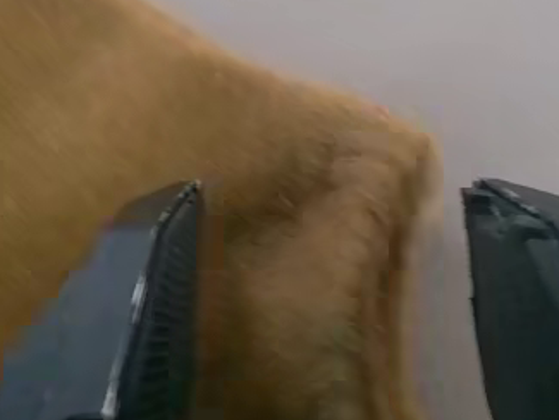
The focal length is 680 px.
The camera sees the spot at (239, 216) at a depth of 0.10 m.
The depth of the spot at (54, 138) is 0.11 m.
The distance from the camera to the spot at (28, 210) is 0.10 m.
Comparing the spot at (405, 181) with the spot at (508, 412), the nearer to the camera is the spot at (508, 412).
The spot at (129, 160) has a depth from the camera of 0.11 m.
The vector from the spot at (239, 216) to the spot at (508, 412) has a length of 0.04 m.
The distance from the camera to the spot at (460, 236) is 0.10 m.
